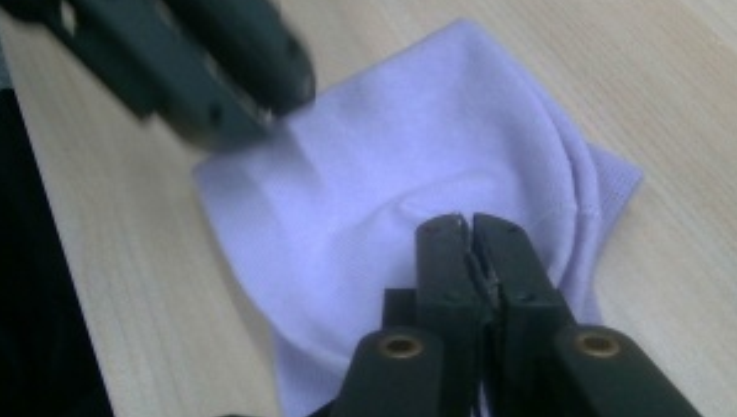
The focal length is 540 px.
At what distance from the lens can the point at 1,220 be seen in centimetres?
25.0

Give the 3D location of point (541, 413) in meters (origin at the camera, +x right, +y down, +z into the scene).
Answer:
(0.022, 0.027, 0.067)

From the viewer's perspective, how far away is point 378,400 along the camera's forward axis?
0.056m

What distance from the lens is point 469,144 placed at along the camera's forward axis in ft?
0.371

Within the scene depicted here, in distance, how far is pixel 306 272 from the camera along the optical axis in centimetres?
10.3

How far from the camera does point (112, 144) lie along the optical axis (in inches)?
6.36

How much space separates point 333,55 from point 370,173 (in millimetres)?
66

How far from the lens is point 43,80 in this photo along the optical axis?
0.175 meters

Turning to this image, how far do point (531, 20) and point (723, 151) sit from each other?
6.7cm

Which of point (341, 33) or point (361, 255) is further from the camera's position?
point (341, 33)

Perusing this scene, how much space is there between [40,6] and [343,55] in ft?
0.282

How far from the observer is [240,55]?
0.116 m

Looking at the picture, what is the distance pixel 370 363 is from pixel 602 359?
27 millimetres

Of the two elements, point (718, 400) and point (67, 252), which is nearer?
point (718, 400)

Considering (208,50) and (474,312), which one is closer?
(474,312)

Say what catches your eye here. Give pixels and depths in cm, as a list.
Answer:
- cloth [412, 136]: 11.7 cm

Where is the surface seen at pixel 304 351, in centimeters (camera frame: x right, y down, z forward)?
(-1.1, 2.6, 9.9)

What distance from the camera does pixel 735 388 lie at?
0.112 m
